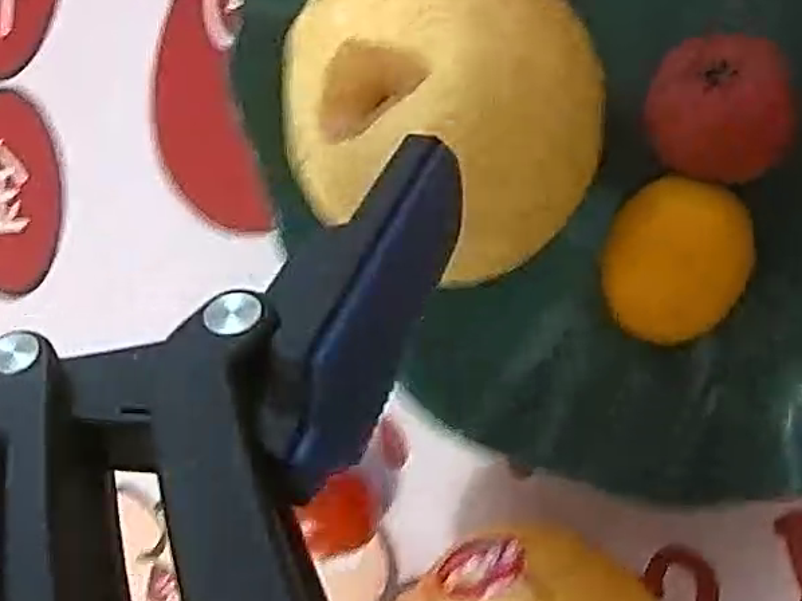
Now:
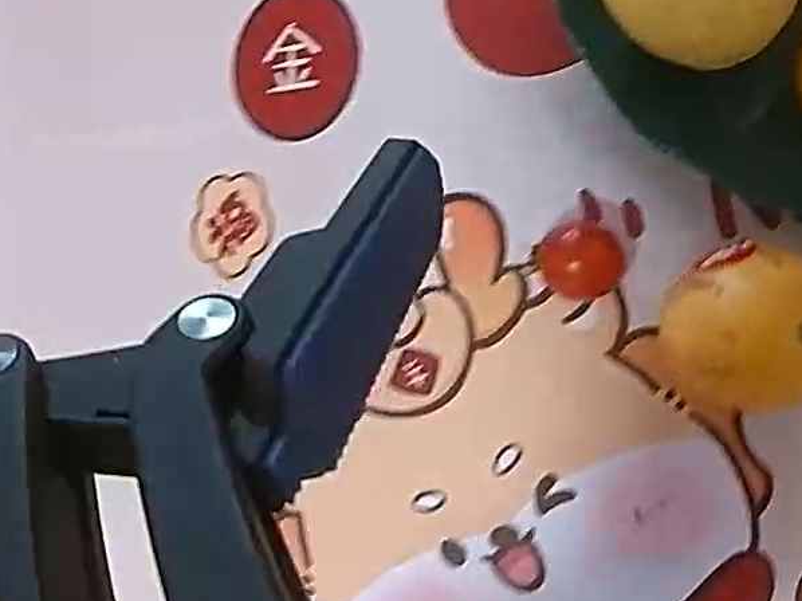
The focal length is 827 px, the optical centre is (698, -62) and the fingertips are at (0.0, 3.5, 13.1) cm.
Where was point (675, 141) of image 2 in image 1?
[417, 386]
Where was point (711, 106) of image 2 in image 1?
[468, 333]
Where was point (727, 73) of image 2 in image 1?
[483, 288]
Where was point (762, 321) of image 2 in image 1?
out of view
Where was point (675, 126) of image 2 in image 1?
[416, 362]
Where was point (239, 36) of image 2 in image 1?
out of view
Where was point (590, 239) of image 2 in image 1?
[328, 492]
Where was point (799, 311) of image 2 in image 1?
out of view
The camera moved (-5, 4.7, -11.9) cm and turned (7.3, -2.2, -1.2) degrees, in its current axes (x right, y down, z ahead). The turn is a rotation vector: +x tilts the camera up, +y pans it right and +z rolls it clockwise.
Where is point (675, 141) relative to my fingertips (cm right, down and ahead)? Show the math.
In image 1: (417, 386)
Lens distortion: too large to triangulate
Depth by eye ≈ 26.1 cm
Right of the camera = (x - centre x) · depth / focal length = (675 - 698) · 26.1 / 827 = -0.7 cm
Down from the camera = (y - centre y) · depth / focal length = (141 - (-62)) · 26.1 / 827 = 6.4 cm
Offset = (right, down, depth) - fingertips = (-0.7, 6.4, 26.1) - (0.0, 3.5, 13.1) = (-0.7, 2.9, 13.0) cm
Would the fingertips close on that exact spot? no
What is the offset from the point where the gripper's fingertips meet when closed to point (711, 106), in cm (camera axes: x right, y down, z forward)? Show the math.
In image 1: (468, 333)
Lens distortion: large, but it mostly cancels out here
Without the rotation = (468, 333) rotated by (-7.3, 2.2, 1.2) degrees = (477, 461)
Shift in y = 461 - 106 = 355 px
Pixels from centre = 461 - (-62) = 523 px
Depth = (focal length · move down - pixels from centre · move ahead) / shift = (827 · 4.7 - 523 · (-11.9)) / 355 = (3886.9 - (-6223.7)) / 355 = 10110.6 / 355 = 28.5 cm
Right of the camera = (x - centre x) · depth / focal length = (711 - 698) · 28.5 / 827 = 0.4 cm
Down from the camera = (y - centre y) · depth / focal length = (106 - (-62)) · 28.5 / 827 = 5.8 cm
Offset = (right, down, depth) - fingertips = (0.4, 5.8, 28.5) - (0.0, 3.5, 13.1) = (0.4, 2.3, 15.4) cm
Would the fingertips close on that exact spot? no
